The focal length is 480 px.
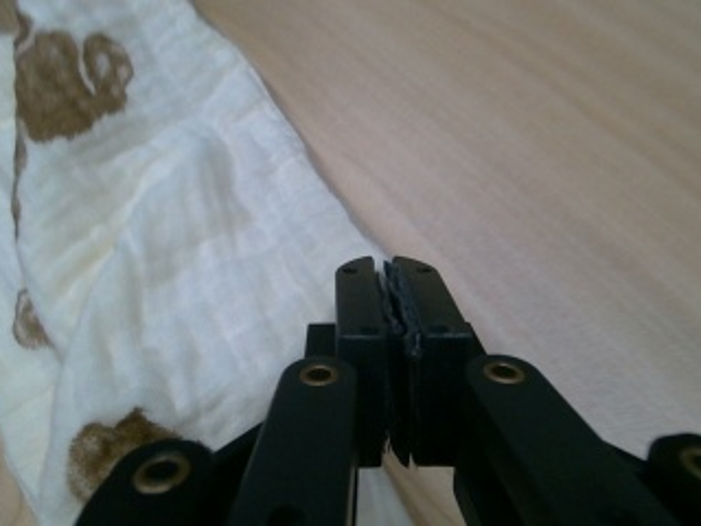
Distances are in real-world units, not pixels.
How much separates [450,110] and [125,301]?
12.5 centimetres

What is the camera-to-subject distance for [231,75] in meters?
0.17

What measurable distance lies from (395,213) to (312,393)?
0.325ft

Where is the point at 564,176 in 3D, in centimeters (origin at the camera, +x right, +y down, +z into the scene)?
(6.9, -2.8, 15.5)

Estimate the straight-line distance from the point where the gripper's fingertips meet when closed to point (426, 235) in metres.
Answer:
0.04

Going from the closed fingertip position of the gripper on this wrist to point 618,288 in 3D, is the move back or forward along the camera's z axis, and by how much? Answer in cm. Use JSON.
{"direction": "forward", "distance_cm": 2.4}

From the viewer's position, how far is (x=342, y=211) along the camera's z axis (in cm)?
13.6

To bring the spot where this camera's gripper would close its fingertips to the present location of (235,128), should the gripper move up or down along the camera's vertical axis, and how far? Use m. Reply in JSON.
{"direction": "up", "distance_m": 0.052}

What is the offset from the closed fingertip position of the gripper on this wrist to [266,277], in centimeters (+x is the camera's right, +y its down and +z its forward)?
(-2.9, -0.3, 1.0)

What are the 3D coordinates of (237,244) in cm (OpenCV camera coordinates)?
(-3.1, -0.5, 13.0)

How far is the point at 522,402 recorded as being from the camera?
6.1cm

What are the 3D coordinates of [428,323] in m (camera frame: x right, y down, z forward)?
(0.012, 0.009, 0.074)

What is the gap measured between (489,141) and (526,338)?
0.231ft

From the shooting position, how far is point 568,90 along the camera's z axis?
171 millimetres

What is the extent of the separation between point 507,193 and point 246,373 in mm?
100

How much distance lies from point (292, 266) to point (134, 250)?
42 millimetres

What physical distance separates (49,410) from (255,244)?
0.08 metres

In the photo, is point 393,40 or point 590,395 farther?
point 393,40

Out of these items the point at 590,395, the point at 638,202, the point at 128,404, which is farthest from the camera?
the point at 638,202

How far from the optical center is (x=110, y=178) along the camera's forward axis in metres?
0.14

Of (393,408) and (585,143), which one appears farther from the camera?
(585,143)

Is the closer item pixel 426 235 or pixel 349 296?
pixel 349 296

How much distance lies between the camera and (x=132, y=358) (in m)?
0.11

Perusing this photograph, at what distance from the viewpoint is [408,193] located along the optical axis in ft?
0.52

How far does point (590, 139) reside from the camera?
161 mm

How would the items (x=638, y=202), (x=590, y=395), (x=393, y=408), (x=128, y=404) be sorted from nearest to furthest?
1. (x=393, y=408)
2. (x=128, y=404)
3. (x=590, y=395)
4. (x=638, y=202)

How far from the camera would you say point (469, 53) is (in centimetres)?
18.4
